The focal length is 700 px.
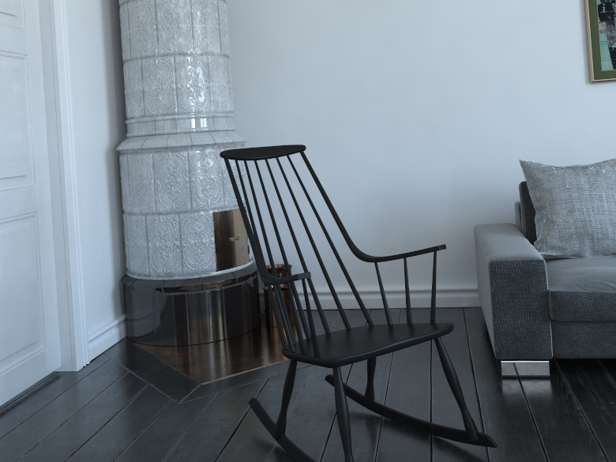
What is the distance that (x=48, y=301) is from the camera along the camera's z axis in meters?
3.28

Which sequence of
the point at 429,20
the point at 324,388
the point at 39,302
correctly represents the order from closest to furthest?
the point at 324,388 < the point at 39,302 < the point at 429,20

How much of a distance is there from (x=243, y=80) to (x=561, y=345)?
90.4 inches

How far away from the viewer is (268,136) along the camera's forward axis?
4.15 metres

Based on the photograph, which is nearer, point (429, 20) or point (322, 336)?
point (322, 336)

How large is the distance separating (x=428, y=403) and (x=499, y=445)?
406mm

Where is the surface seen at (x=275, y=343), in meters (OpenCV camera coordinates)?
(-0.17, 0.56, 3.61)

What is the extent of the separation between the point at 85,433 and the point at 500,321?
5.43ft

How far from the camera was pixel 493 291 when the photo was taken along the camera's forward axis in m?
2.90

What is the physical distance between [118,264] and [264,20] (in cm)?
165

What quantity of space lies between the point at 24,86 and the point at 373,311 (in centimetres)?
225

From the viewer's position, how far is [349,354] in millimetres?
2112

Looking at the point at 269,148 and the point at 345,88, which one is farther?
the point at 345,88

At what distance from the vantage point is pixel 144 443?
256cm

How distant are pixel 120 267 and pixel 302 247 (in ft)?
3.48

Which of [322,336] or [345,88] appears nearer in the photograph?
[322,336]

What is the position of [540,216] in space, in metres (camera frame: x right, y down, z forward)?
(1.10, -0.07, 3.35)

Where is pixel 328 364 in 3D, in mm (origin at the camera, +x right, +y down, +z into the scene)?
(59, 376, 2076)

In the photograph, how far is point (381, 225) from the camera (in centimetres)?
411

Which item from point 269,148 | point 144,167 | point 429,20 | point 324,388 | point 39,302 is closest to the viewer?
point 269,148

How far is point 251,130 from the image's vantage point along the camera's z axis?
4.16 meters

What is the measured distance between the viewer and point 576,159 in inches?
152

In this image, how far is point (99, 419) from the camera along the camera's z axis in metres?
2.79
